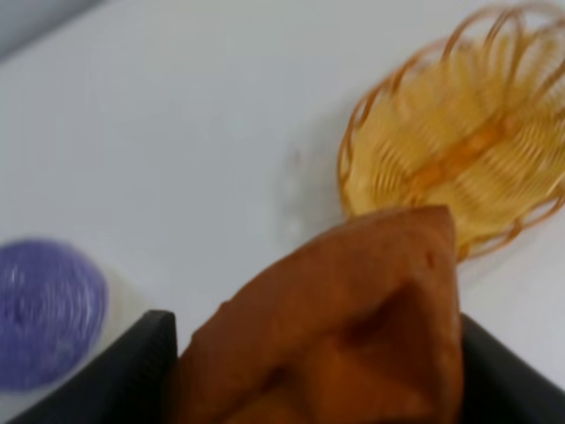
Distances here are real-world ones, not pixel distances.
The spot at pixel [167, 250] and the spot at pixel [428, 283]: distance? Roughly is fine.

Around 10 inches.

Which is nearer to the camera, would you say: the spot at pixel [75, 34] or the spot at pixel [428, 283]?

The spot at pixel [428, 283].

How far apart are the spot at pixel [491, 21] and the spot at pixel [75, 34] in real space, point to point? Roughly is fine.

Around 11 inches.

